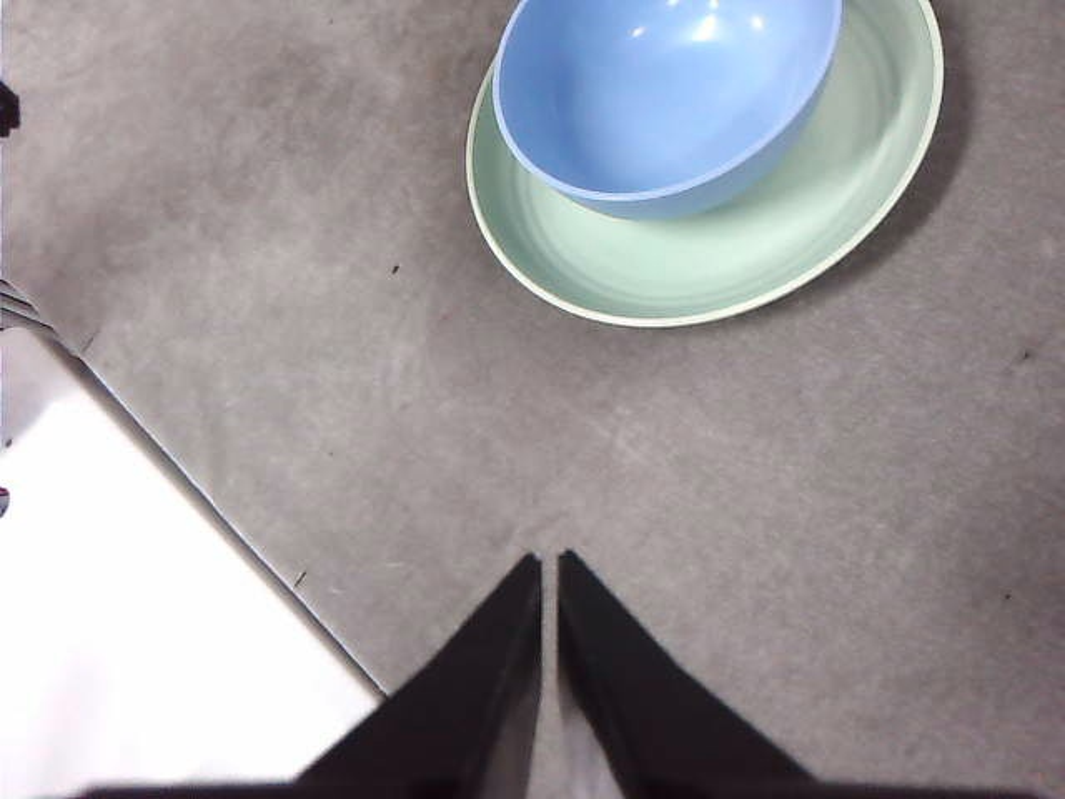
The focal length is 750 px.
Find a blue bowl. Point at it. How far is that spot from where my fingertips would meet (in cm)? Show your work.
Where the fingertips would meet: pixel (551, 577), depth ≈ 12.3 cm
Blue bowl: pixel (649, 109), depth ≈ 34.1 cm
Forward = object depth - fingertip depth = 34.1 - 12.3 = 21.8 cm
Right of the fingertips ≈ 4.6 cm
Down from the fingertips ≈ -16.1 cm
Distance = sqrt(forward^2 + right^2 + down^2) = sqrt(21.8^2 + 4.6^2 + (-16.1)^2) = 27.5 cm
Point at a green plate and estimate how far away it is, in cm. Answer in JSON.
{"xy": [716, 265], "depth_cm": 31.3}
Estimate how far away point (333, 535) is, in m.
0.350
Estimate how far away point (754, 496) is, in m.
0.286
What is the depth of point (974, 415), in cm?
26.5
